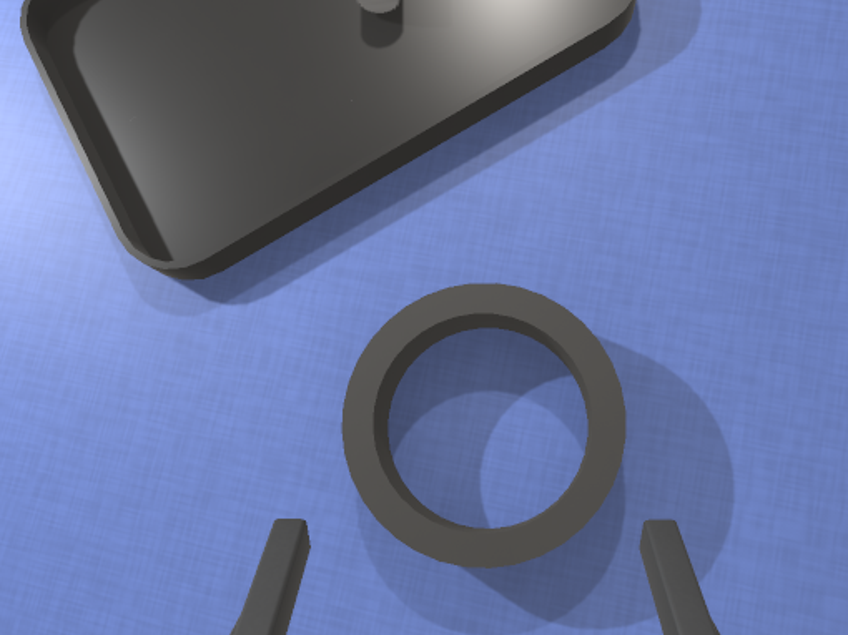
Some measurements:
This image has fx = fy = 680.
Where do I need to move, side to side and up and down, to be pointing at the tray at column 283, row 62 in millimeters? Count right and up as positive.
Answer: -82, +55
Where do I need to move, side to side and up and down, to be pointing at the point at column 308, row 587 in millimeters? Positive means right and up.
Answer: -62, -110
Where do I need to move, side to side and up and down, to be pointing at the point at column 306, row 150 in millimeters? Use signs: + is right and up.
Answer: -70, +25
